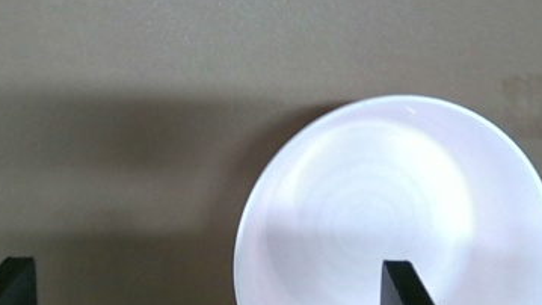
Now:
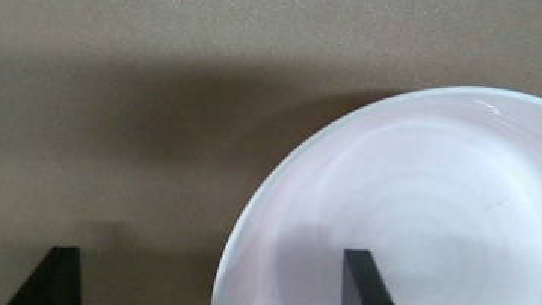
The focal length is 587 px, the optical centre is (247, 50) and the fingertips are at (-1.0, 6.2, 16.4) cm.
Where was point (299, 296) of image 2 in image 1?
[283, 257]
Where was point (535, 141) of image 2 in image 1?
[445, 133]
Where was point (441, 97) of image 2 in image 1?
[380, 104]
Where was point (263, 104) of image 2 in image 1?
[251, 115]
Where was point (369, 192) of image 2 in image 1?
[331, 176]
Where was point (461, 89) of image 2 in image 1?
[394, 98]
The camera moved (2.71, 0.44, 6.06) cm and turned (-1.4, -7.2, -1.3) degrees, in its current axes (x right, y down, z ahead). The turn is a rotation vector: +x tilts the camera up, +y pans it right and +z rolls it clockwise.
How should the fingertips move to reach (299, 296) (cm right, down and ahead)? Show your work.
Match in image 1: (283, 257)
Lens distortion: small
With the camera's turn undone = (283, 257) rotated by (1.4, 7.2, 1.3) degrees = (353, 246)
Shift in x = 353 - 299 = 54 px
Pixels from centre = 353 - 247 = 106 px
Depth = (focal length * move right - pixels from centre * move ahead) / shift = (587 * 2.71 - 106 * 6.06) / 54 = (1590.77 - 642.36) / 54 = 948.41 / 54 = 17.6 cm
Right of the camera = (x - centre x) * depth / focal length = (299 - 247) * 17.6 / 587 = 1.6 cm
Down from the camera = (y - centre y) * depth / focal length = (296 - 50) * 17.6 / 587 = 7.4 cm
Offset = (right, down, depth) - fingertips = (1.6, 7.4, 17.6) - (-1.0, 6.2, 16.4) = (2.6, 1.2, 1.2) cm
Is that point where the fingertips would close? maybe
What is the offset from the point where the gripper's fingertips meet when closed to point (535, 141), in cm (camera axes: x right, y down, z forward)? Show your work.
Match in image 1: (445, 133)
Lens distortion: small
With the camera's turn undone = (445, 133) rotated by (1.4, 7.2, 1.3) degrees = (529, 128)
Shift in y = 128 - 141 = -13 px
Pixels from centre = 128 - 50 = 78 px
Depth = (focal length * move down - pixels from centre * move ahead) / shift = (587 * 0.44 - 78 * 6.06) / (-13) = (258.28 - 472.68) / (-13) = -214.4 / (-13) = 16.5 cm
Right of the camera = (x - centre x) * depth / focal length = (535 - 247) * 16.5 / 587 = 8.1 cm
Down from the camera = (y - centre y) * depth / focal length = (141 - 50) * 16.5 / 587 = 2.6 cm
Offset = (right, down, depth) - fingertips = (8.1, 2.6, 16.5) - (-1.0, 6.2, 16.4) = (9.1, -3.6, 0.1) cm
Is that point where the fingertips would close? no
